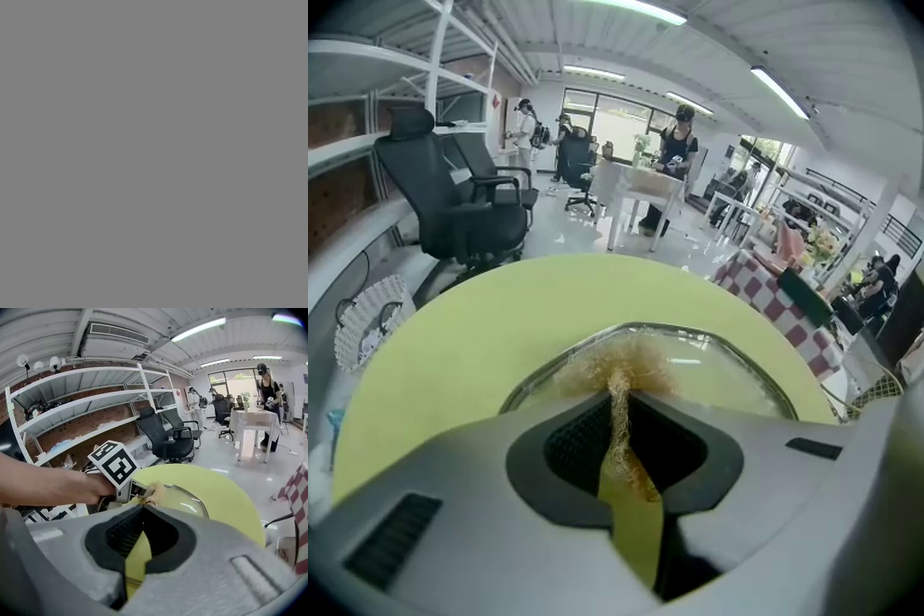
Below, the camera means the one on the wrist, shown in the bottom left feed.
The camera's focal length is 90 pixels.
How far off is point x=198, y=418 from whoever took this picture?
Seen from the camera, point x=198, y=418 lies at a depth of 10.4 feet.
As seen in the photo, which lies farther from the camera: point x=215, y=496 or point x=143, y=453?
Between point x=143, y=453 and point x=215, y=496, the one that lies farther from the camera is point x=143, y=453.
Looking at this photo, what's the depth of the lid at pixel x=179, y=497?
Along the camera's viewing axis, the lid at pixel x=179, y=497 is 1.0 feet out.
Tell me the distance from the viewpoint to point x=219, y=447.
The camera's distance to point x=219, y=447 comes out to 6.1 feet.
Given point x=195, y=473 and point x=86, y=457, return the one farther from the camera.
Comparing how far point x=195, y=473 and point x=86, y=457 are from the camera, the farther is point x=86, y=457.
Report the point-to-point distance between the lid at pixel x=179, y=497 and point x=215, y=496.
The distance of the lid at pixel x=179, y=497 from point x=215, y=496 is about 0.4 feet.
